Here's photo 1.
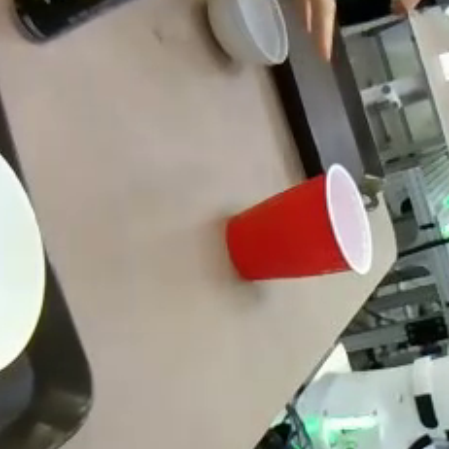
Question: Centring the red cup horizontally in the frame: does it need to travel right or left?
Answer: left

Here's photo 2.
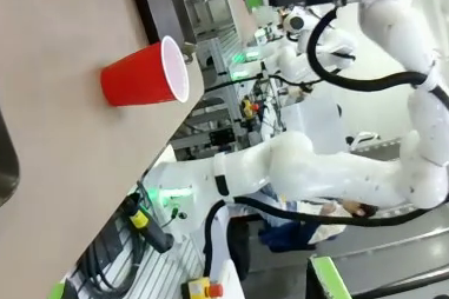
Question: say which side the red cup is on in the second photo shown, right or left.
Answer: left

